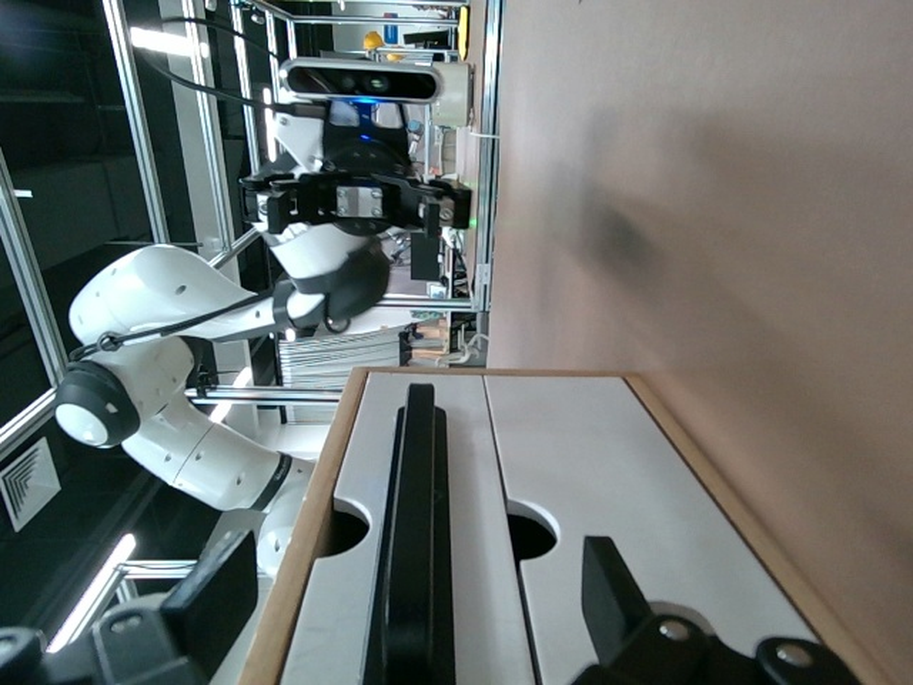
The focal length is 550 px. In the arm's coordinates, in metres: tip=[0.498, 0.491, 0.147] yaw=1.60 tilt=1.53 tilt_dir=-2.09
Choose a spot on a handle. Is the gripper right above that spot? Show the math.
Handle: at (414, 543)
Spot straight below the gripper: (879, 538)
Offset right in the image ≈ -0.022 m
Offset up in the image ≈ 0.003 m
Image right, in the arm's axes = (cos(yaw), sin(yaw)) = (cos(1.60), sin(1.60)) = (-0.029, 1.000)
Image up, in the arm's axes = (-sin(yaw), cos(yaw)) = (-1.000, -0.029)
Move = offset right × image right + offset up × image up = -0.022 × (-0.029, 1.000) + 0.003 × (-1.000, -0.029) = (-0.002, -0.022) m
Target = tip + move = (0.498, 0.491) + (-0.002, -0.022) = (0.496, 0.469) m
Length of the move = √((-0.002)² + (-0.022)²) = 0.022 m
Lined up (within 0.02 m)? 0.022 ≥ 0.02, so no
